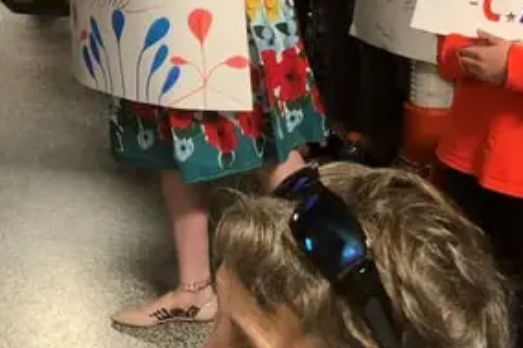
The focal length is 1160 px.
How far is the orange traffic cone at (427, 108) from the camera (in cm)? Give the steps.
Edge pixels: (433, 64), (419, 167)
Physical size ≈ 29.9 cm
Size in the image = sqrt((433 - 419)^2 + (167 - 64)^2) = 104 px
Depth = focal length * physical size / size in the image = 1160 * 29.9 / 104 = 333.5 cm
